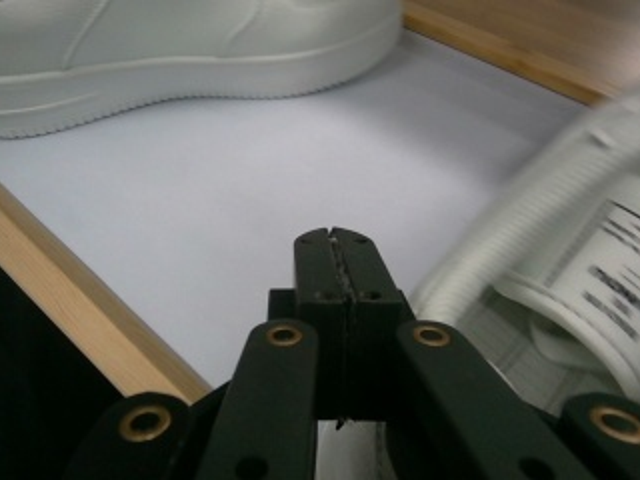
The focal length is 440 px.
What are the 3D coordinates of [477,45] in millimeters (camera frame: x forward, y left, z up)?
(314, -111, 138)

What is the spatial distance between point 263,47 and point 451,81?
0.434ft

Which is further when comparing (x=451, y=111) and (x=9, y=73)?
(x=451, y=111)

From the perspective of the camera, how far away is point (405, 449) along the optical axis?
0.241 ft

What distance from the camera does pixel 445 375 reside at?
2.53 inches

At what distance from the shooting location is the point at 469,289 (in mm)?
122

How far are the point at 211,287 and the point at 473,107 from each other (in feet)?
0.67

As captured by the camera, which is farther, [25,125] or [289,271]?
[25,125]

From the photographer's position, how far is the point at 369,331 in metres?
0.08

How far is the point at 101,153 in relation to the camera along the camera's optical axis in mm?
235

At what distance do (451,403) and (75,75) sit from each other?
0.24 metres

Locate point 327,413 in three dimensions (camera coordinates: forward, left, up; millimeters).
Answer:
(83, -1, -33)

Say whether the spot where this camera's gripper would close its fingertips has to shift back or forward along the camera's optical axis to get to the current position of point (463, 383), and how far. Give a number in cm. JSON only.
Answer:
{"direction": "back", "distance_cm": 5.0}

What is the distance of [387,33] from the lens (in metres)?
0.28

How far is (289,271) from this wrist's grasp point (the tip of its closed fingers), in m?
0.09

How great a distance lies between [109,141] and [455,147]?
0.20 metres

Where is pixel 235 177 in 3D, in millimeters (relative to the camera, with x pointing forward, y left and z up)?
(232, 46, 34)

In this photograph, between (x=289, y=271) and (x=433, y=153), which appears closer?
(x=289, y=271)

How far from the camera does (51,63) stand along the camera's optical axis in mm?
210

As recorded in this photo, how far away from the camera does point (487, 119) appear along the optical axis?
0.911 feet

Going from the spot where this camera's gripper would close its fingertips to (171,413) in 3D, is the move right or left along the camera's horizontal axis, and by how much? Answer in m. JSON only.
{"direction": "left", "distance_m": 0.022}

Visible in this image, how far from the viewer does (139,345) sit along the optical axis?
17.7cm

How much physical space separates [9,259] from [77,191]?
0.151 ft

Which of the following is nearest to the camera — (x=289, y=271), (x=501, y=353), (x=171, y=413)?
(x=171, y=413)

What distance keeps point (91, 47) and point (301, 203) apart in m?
0.13

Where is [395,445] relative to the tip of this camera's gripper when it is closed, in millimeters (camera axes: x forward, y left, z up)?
(-35, -11, -30)

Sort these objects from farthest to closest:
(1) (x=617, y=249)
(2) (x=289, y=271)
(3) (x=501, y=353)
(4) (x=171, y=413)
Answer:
(2) (x=289, y=271)
(3) (x=501, y=353)
(1) (x=617, y=249)
(4) (x=171, y=413)
